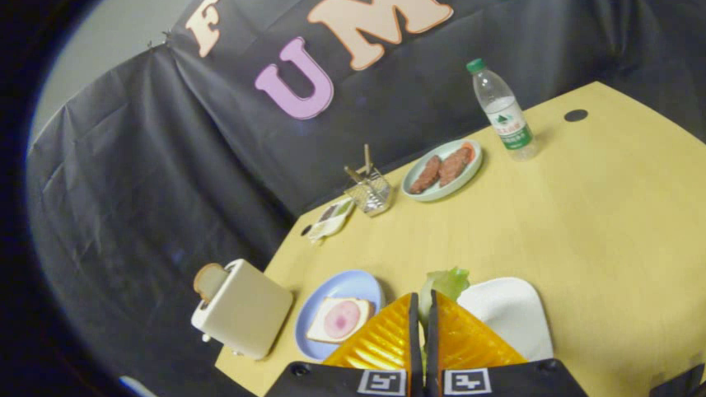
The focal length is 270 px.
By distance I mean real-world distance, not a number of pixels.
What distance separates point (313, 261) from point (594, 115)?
81.1cm

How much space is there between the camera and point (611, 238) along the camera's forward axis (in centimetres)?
20.5

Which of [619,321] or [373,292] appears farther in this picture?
[373,292]

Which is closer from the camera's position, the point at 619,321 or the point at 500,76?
the point at 619,321

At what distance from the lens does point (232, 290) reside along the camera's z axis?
1.661 feet

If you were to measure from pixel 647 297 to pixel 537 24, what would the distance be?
31.85 inches

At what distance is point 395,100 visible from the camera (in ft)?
2.750

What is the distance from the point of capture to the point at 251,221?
4.080 ft

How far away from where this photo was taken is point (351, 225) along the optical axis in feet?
2.435

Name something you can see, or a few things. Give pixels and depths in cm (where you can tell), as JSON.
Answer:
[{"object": "desk", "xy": [619, 231], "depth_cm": 19.9}, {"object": "white tray", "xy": [512, 314], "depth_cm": 23.6}, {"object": "leafy greens", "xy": [446, 282]}, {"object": "blue plate", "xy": [339, 285], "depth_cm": 50.5}]

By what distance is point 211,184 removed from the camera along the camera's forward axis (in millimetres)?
1145

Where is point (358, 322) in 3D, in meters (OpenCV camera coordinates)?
(-0.003, 0.217, 0.379)

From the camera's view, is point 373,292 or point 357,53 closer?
point 373,292

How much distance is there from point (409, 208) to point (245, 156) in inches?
37.86

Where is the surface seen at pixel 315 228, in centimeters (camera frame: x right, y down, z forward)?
(-12.2, 10.9, 86.3)

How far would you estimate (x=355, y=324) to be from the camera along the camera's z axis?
37.8 cm

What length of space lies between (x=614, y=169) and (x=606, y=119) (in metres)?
0.196

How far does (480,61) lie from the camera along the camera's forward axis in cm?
37.4
